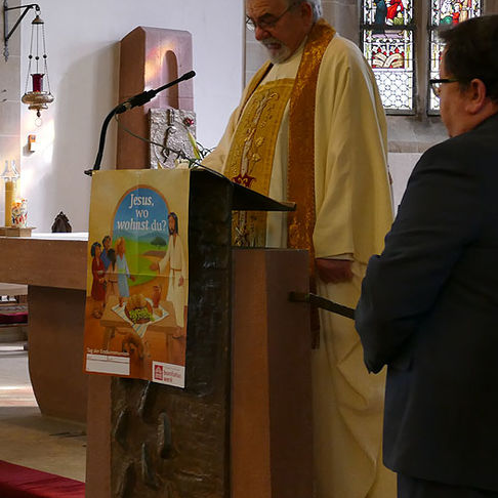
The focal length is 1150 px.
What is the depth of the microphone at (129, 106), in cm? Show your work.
Opposite edges: (85, 174), (191, 70)
Actual span across the line of sight ~ 40.1 cm
Apparent span = sqrt((191 - 85)**2 + (174 - 70)**2) = 148 px
Distance = focal length * actual span / apparent span = 1150 * 40.1 / 148 = 311.6 cm
